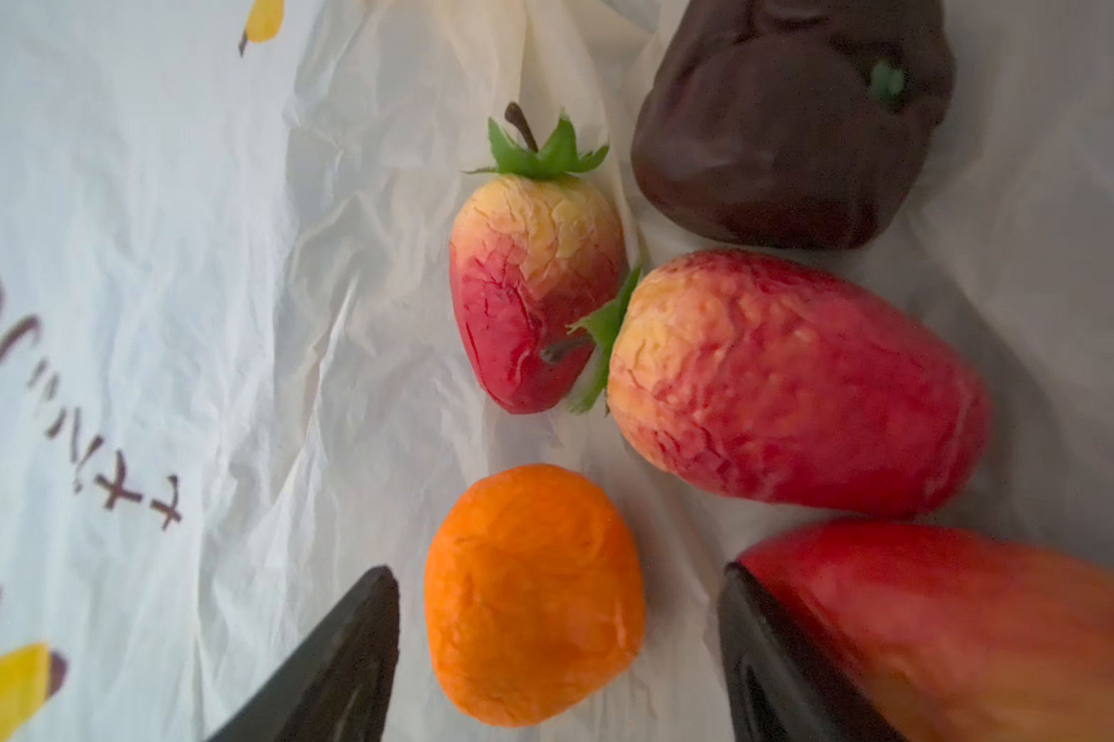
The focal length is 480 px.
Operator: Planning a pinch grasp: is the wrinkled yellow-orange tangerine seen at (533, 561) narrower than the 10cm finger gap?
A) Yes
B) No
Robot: A
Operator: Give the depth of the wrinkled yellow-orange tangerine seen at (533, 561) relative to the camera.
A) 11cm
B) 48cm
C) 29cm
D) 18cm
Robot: A
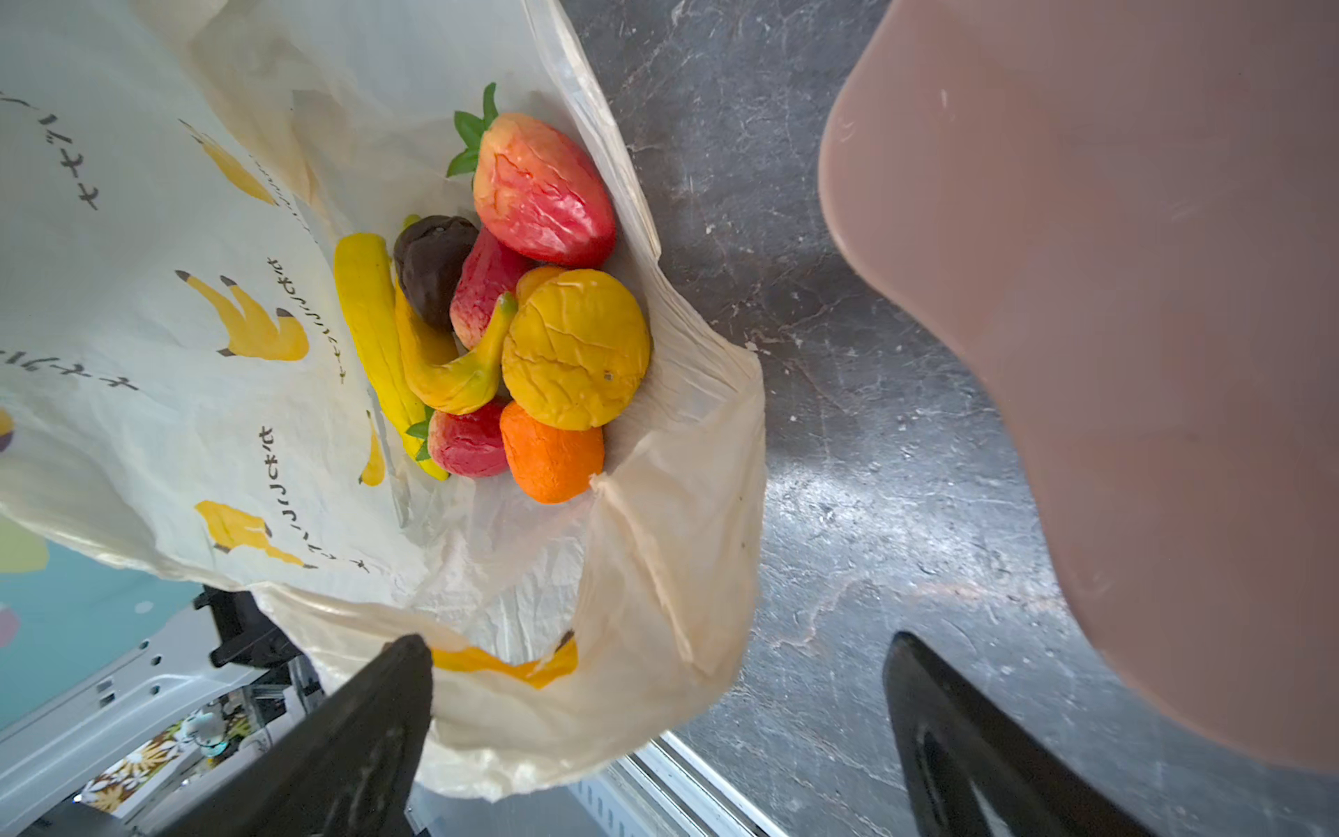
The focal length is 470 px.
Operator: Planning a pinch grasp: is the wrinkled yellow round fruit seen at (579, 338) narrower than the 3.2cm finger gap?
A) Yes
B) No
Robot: B
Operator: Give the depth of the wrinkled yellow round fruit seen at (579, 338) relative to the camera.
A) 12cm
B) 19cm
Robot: B
